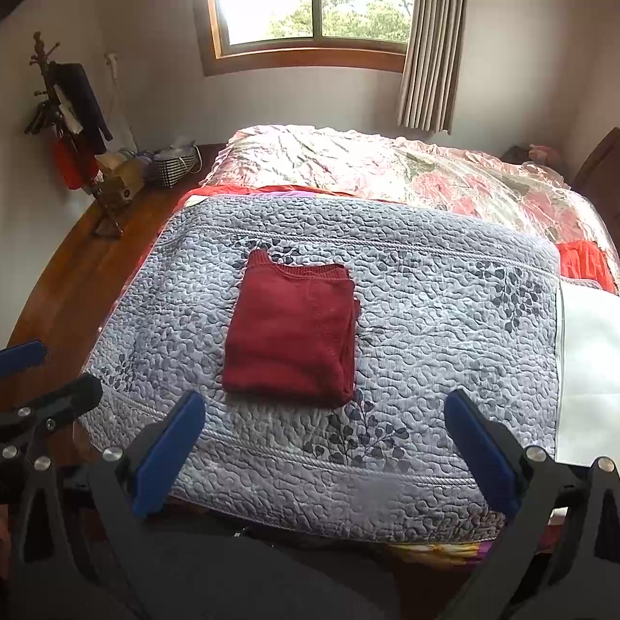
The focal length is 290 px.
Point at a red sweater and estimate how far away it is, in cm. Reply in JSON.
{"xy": [289, 333], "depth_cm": 51.8}
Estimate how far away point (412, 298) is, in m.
0.600
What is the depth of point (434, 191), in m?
1.111
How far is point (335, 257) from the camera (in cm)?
66.4
